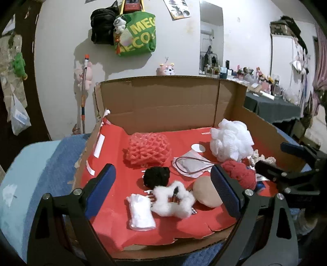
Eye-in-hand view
At what distance from the camera does the black scrunchie @ 156,176 appear in inches? Digits only. 6.5
Let me check the distance from the folded white cloth @ 140,212 to the beige puff @ 206,194. Answer in inches. Digits only. 3.4
closer one? the folded white cloth @ 140,212 / the white fluffy scrunchie @ 172,199 folded white cloth
